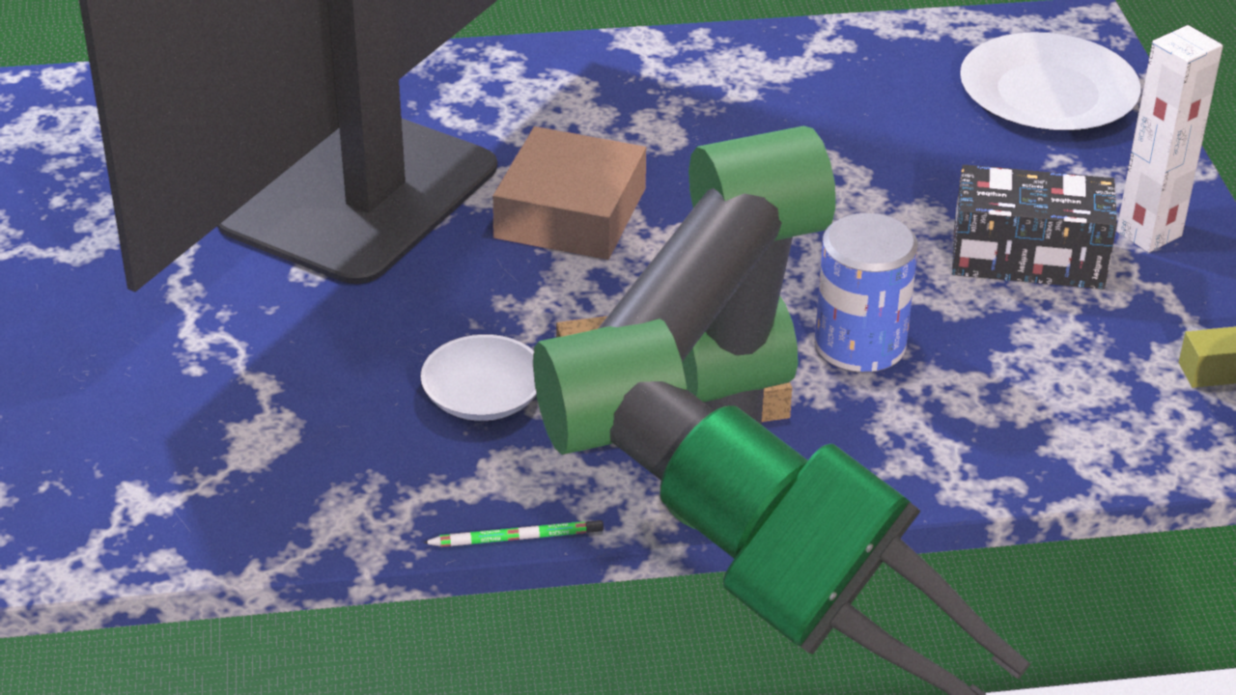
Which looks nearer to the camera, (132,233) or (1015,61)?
(132,233)

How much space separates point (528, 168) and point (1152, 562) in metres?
1.11

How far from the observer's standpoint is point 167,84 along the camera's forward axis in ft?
5.40

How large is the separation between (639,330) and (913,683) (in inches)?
50.53

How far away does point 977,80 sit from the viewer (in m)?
2.08

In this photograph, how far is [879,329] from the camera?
1736 mm

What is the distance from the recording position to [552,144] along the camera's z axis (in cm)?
193.1

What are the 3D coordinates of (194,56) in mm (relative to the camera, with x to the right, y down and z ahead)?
(-319, -219, 1663)

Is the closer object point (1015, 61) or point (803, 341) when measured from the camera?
point (803, 341)

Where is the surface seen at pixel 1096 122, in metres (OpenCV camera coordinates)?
(0.438, -0.206, 2.022)

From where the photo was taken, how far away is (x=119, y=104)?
1.60m

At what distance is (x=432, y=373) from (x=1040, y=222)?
20.31 inches

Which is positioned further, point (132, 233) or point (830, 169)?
point (132, 233)

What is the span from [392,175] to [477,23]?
66.92 inches

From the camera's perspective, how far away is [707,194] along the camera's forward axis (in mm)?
1408

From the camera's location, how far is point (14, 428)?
1.71m

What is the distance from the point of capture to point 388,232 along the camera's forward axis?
1.89m
